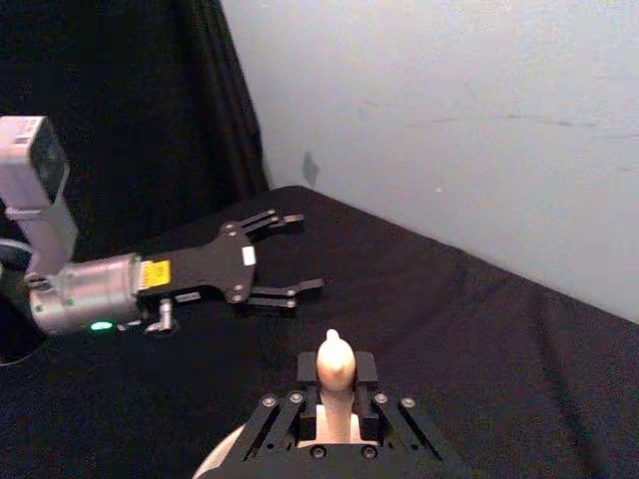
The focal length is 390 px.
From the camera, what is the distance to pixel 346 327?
43.0 cm

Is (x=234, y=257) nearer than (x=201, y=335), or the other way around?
(x=234, y=257)

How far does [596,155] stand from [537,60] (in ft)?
0.322

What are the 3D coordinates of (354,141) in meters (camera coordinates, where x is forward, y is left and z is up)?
(0.626, -0.060, 0.157)

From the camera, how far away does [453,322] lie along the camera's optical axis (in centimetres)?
40.4

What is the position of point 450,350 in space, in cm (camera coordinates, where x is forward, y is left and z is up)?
(37.2, -12.7, -10.5)

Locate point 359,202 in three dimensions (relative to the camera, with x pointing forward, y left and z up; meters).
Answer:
(0.686, -0.074, 0.066)

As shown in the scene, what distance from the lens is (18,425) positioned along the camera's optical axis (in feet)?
1.278

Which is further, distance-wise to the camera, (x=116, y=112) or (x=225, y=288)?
(x=116, y=112)

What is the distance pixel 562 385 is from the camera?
0.317m

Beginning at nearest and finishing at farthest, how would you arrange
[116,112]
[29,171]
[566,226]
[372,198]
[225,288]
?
1. [29,171]
2. [225,288]
3. [566,226]
4. [372,198]
5. [116,112]

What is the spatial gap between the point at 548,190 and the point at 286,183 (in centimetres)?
62.0

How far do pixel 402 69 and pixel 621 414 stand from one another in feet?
1.338

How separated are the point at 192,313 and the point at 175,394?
0.431 feet

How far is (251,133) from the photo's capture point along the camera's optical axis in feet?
3.027

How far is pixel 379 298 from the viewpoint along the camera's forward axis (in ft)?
1.519

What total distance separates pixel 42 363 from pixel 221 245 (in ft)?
1.021

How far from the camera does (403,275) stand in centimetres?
49.0

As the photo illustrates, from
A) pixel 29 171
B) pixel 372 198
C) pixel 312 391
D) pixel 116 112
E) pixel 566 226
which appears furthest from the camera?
pixel 116 112

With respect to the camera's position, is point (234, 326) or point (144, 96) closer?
point (234, 326)

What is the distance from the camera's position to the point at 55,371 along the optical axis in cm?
45.0

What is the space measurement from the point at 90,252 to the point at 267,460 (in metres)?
0.894

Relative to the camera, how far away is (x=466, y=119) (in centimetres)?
43.4
